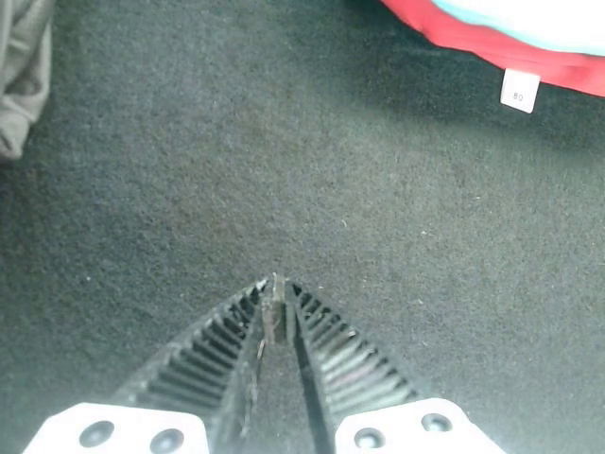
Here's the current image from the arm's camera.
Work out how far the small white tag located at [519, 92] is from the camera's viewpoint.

The small white tag located at [519, 92] lies at roughly 17.9 cm from the camera.

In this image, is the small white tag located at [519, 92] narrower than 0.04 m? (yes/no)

Yes.

